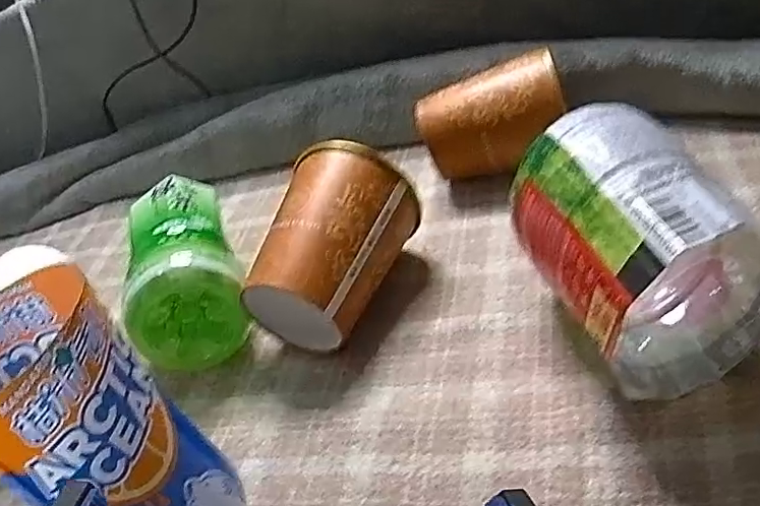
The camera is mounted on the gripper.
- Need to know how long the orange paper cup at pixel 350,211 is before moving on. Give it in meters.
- About 0.097 meters.
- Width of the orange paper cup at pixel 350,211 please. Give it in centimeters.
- Close to 5.7 centimeters.
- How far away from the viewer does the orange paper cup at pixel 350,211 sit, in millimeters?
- It's 278 millimeters away.
